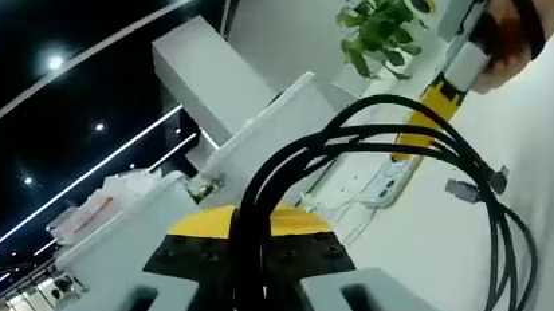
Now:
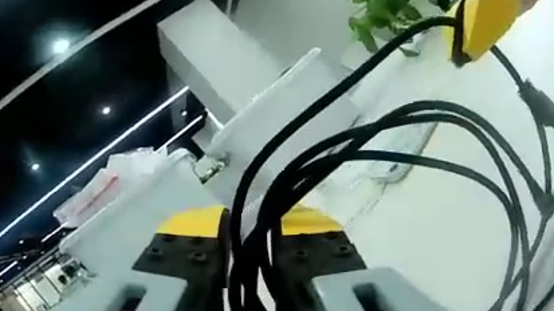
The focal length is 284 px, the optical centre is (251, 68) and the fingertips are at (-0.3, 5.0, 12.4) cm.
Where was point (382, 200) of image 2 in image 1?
[372, 225]
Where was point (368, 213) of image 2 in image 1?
[357, 237]
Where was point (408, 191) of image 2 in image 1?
[396, 216]
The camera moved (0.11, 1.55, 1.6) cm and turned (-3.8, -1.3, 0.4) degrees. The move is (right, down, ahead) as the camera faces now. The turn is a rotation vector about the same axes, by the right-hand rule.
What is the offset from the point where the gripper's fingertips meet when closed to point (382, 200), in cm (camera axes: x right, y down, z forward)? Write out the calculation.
Match in image 1: (372, 225)
Lens distortion: too large to triangulate
Depth by eye ≈ 30.0 cm
Right of the camera ≈ 16.5 cm
Down from the camera ≈ 16.6 cm
Offset = (right, down, depth) − fingertips = (16.5, 16.6, 30.0) − (-0.3, 5.0, 12.4) = (16.8, 11.6, 17.6) cm
Between the fingers? no
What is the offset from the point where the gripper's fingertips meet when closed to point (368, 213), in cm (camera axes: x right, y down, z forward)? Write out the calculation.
Match in image 1: (357, 237)
Lens distortion: too large to triangulate
Depth by eye ≈ 30.2 cm
Right of the camera ≈ 14.7 cm
Down from the camera ≈ 18.4 cm
Offset = (right, down, depth) − fingertips = (14.7, 18.4, 30.2) − (-0.3, 5.0, 12.4) = (15.0, 13.4, 17.8) cm
Between the fingers? no
